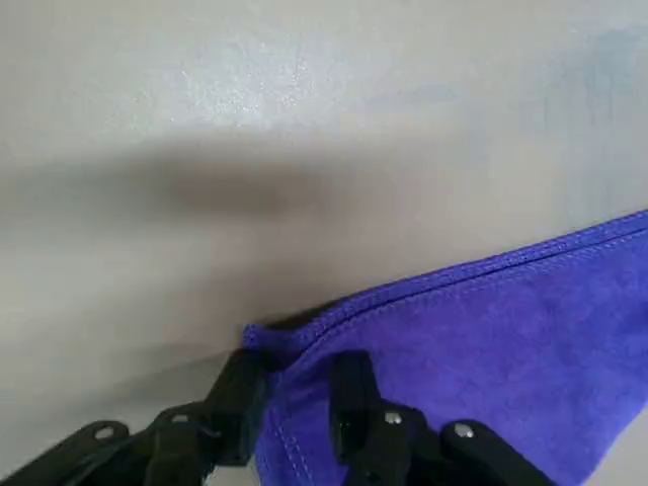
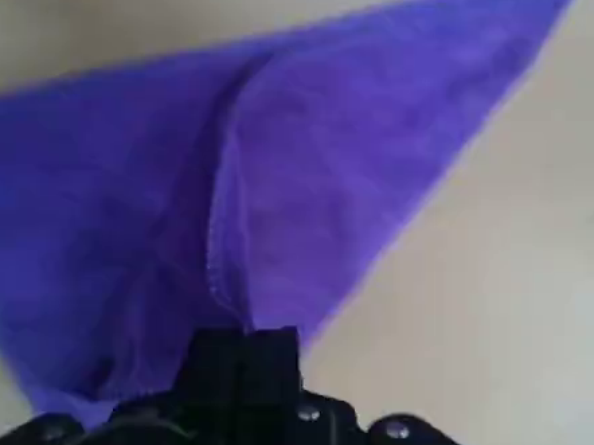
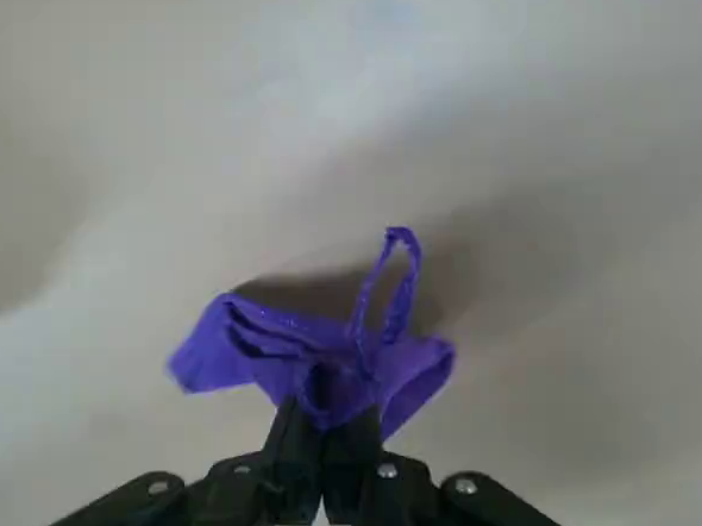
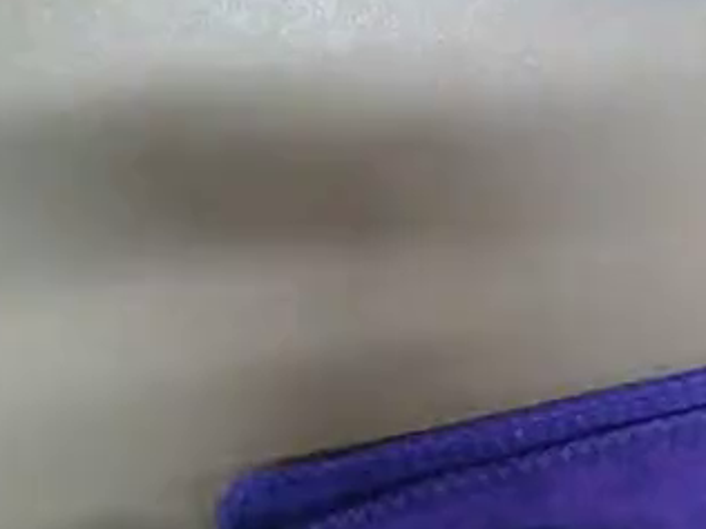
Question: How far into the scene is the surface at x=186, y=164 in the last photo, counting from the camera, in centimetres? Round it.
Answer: 16

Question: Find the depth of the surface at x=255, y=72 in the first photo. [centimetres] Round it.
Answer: 14

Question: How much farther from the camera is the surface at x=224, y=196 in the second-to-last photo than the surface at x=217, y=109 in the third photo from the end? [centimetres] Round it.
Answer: 9

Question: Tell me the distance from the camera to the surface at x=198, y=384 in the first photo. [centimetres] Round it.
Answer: 17

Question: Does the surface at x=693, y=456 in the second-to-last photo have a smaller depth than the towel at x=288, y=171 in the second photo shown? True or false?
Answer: False

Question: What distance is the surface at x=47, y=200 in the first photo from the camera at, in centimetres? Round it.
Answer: 14

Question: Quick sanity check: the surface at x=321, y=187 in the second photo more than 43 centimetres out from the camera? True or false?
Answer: False

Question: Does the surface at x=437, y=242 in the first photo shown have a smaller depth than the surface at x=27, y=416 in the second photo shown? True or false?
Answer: True

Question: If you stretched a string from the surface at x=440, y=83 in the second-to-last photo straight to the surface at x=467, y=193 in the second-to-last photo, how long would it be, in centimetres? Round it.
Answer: 6

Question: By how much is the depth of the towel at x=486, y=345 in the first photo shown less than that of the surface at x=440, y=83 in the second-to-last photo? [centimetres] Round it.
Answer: 8

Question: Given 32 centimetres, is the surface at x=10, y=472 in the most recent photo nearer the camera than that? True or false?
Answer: True

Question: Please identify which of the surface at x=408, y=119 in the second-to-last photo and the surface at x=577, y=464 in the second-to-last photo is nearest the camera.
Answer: surface at x=408, y=119 in the second-to-last photo

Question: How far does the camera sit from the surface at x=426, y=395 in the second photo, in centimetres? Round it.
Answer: 35

